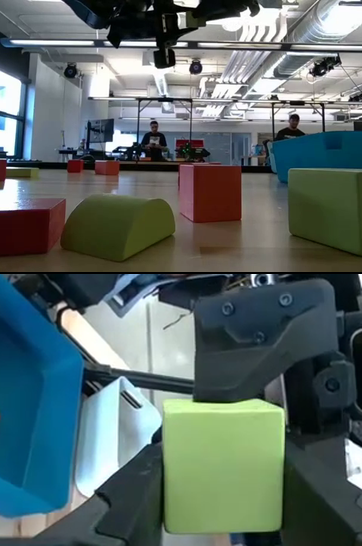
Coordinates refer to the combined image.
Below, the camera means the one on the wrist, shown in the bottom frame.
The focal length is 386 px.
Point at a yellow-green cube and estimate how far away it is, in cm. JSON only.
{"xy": [222, 465], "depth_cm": 9.4}
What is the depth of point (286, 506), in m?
0.089
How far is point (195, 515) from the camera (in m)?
0.093
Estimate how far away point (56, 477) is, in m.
0.443
